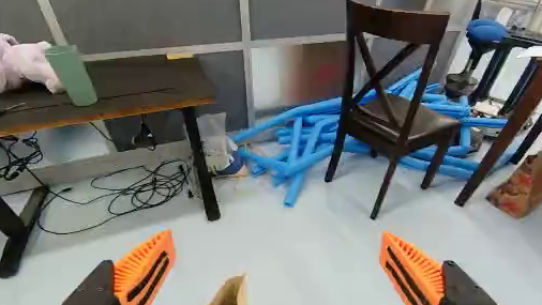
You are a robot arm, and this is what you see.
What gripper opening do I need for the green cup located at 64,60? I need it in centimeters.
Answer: 8.1 centimeters
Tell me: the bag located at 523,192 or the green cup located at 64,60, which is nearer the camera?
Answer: the green cup
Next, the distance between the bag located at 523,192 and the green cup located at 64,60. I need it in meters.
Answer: 1.967 meters
